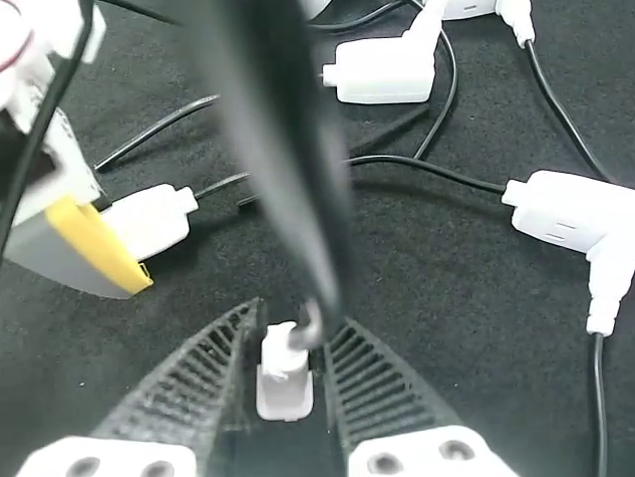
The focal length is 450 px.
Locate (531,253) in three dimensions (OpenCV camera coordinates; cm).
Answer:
(9.2, 0.6, 19.9)

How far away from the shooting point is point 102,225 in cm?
15.3

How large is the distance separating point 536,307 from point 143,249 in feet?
0.536

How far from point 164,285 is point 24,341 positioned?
6.2 cm

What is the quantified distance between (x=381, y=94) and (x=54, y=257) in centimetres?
16.3

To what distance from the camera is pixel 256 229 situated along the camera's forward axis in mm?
209

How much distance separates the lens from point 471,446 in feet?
0.265

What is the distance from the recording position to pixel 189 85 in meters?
0.241

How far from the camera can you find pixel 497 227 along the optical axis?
0.671ft

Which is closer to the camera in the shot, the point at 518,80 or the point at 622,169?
the point at 622,169

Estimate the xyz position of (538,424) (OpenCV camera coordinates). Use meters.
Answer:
(0.083, 0.070, 0.174)

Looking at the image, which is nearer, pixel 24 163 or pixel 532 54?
pixel 24 163

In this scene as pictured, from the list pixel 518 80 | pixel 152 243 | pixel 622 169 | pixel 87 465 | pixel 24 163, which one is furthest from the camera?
pixel 518 80

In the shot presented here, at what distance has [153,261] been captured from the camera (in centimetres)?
20.4

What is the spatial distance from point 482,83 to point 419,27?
0.047 metres

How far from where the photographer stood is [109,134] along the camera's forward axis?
0.232m

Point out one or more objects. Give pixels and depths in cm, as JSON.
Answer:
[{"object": "small white plug", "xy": [286, 377], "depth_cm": 11.7}]

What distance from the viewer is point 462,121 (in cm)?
22.6
